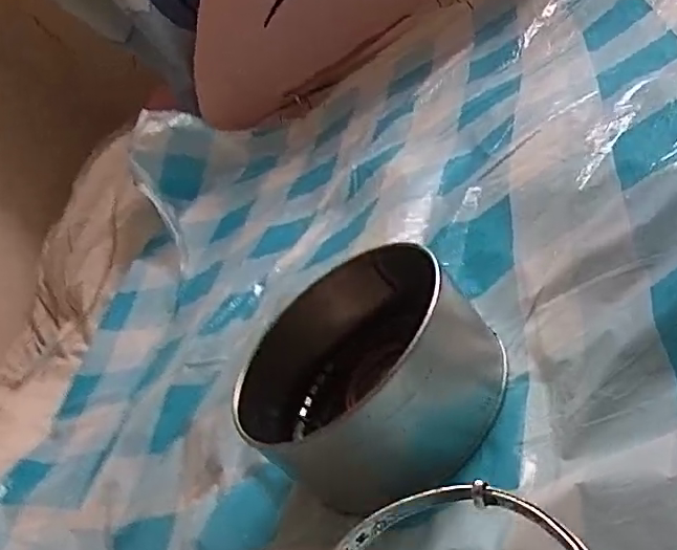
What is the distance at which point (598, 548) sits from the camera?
0.142 meters

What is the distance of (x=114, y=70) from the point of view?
4.187 feet

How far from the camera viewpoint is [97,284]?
75.9 centimetres

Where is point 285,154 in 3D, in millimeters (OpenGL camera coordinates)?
(-69, 154, -808)

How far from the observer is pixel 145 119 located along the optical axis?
0.796 meters

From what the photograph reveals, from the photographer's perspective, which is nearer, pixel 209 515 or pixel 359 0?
pixel 209 515

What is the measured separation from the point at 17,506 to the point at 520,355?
0.416 metres

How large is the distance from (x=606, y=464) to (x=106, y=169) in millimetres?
895

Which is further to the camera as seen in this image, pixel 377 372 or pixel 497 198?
pixel 497 198

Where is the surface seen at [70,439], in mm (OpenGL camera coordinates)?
(-235, -126, -512)

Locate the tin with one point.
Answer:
(370, 387)

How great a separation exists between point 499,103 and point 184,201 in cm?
44.5

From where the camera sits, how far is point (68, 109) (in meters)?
1.221

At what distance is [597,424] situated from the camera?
177 mm

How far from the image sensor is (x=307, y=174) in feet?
2.298

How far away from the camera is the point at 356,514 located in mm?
230

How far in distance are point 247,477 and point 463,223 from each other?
0.164 metres

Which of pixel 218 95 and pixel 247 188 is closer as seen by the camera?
pixel 247 188
